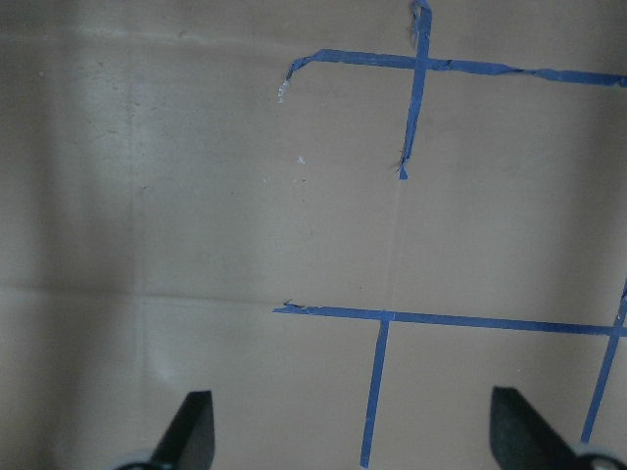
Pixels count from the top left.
**Question:** What's the camera depth reading for the spot at pixel (x=429, y=209)?
**Answer:** 0.433 m.

**Question:** Which is closer to the camera if you compare the spot at pixel (x=403, y=317) and the spot at pixel (x=393, y=62)?
**Answer:** The spot at pixel (x=393, y=62).

**Question:** What distance separates the spot at pixel (x=239, y=136) from the camera?
**Answer:** 0.413 m.

**Question:** What's the distance from my viewpoint to the spot at pixel (x=145, y=261)?
**Answer:** 0.445 m.

**Question:** Estimate how far from the lens the spot at pixel (x=2, y=46) is.
**Answer:** 0.391 m.

**Question:** Has the spot at pixel (x=230, y=255) got more than 0.2 m of space between it and the camera?
**Answer:** Yes.

**Question:** How far apart are the spot at pixel (x=145, y=261) and the spot at pixel (x=230, y=255) in real space, point to point?
**Answer:** 0.084 m.

